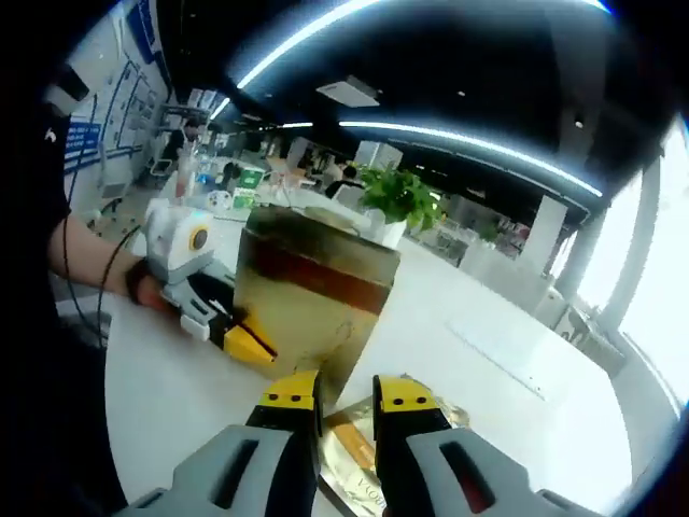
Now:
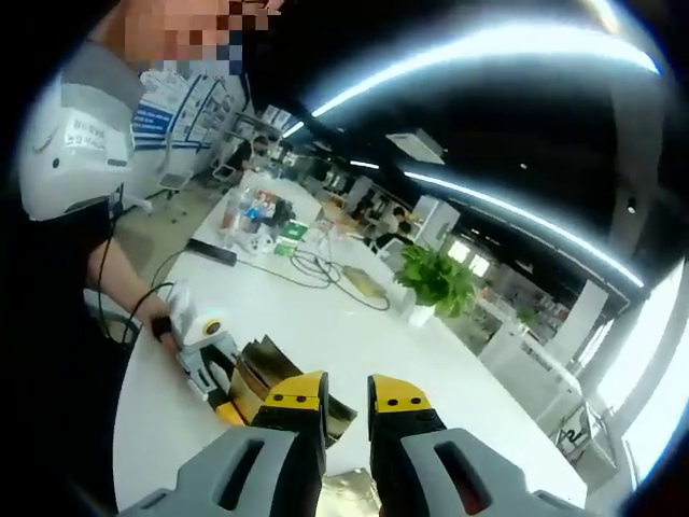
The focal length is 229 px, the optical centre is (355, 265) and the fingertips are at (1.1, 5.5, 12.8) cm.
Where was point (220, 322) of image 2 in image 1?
[206, 230]
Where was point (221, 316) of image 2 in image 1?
[206, 221]
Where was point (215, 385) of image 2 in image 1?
[215, 311]
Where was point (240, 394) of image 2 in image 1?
[249, 310]
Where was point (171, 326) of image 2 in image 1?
[149, 264]
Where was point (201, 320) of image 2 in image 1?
[185, 227]
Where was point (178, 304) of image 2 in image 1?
[155, 221]
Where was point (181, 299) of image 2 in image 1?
[158, 214]
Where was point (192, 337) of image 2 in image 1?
[177, 256]
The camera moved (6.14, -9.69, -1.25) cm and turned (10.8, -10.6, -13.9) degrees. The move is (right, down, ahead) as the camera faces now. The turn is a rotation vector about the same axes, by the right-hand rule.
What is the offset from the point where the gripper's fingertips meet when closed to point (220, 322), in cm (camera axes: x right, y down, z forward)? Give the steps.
Same point in image 1: (206, 230)
Lens distortion: too large to triangulate
Estimated depth: about 24.3 cm
Right of the camera: about -16.8 cm
Down from the camera: about 7.1 cm
Offset = (right, down, depth) - fingertips = (-16.8, 7.1, 24.3) - (1.1, 5.5, 12.8) = (-17.9, 1.6, 11.5) cm
If I closed now, would that point be between the fingertips? no
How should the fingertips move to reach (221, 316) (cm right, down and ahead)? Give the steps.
Same point in image 1: (206, 221)
Lens distortion: too large to triangulate
Estimated depth: about 24.2 cm
Right of the camera: about -16.5 cm
Down from the camera: about 6.2 cm
Offset = (right, down, depth) - fingertips = (-16.5, 6.2, 24.2) - (1.1, 5.5, 12.8) = (-17.6, 0.7, 11.4) cm
If I closed now, would that point be between the fingertips? no
